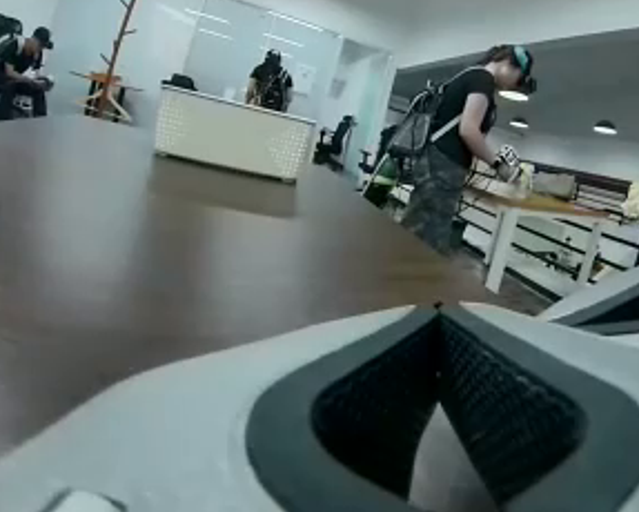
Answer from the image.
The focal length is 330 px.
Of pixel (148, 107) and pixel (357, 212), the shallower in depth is pixel (357, 212).
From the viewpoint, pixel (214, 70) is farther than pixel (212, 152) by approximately 3760 millimeters.
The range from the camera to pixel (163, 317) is 257 millimeters.
